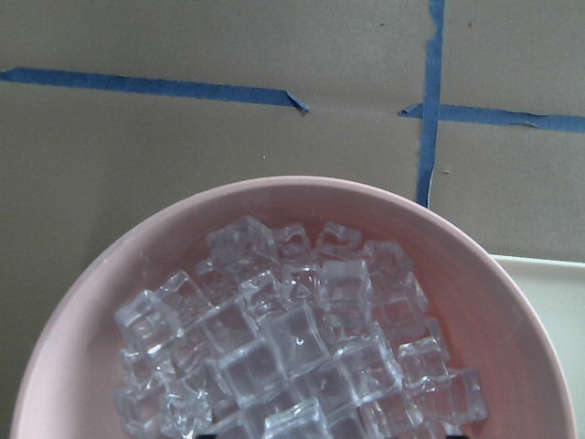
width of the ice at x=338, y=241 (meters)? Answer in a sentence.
The ice at x=338, y=241 is roughly 0.020 m across.

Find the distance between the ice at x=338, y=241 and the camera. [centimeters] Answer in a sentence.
The distance from the camera to the ice at x=338, y=241 is 20.2 cm.

